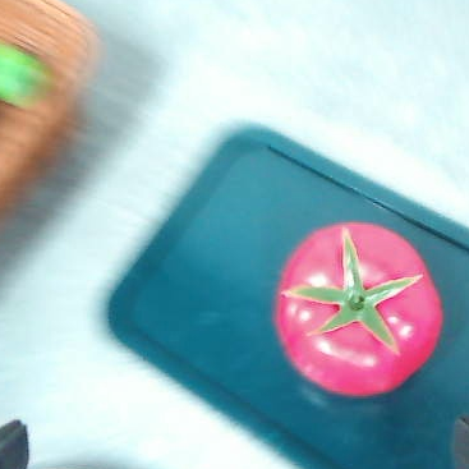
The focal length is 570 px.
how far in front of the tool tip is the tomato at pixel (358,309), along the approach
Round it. 13 cm
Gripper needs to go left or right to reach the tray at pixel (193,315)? left
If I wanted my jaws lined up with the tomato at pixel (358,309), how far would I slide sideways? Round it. right: 5 cm
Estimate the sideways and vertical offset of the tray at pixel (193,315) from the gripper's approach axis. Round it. left: 3 cm and down: 6 cm
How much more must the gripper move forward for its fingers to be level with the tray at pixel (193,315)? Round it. 20 cm
